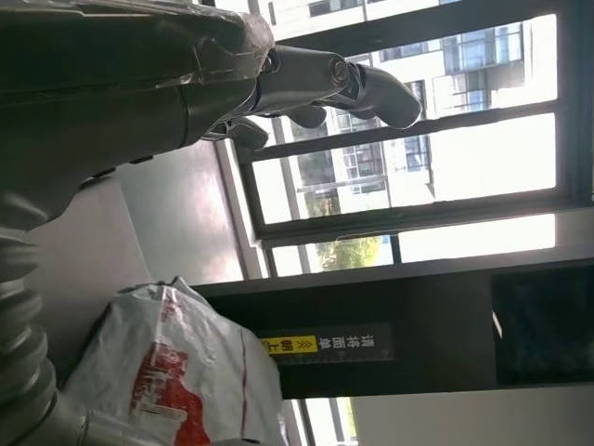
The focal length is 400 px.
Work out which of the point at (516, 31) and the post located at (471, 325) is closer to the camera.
the post located at (471, 325)
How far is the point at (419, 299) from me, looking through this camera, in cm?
39.4 centimetres
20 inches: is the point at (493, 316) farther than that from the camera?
no
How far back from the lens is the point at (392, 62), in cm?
235.9 centimetres
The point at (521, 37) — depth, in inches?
84.2 inches
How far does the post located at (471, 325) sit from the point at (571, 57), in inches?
91.9 inches
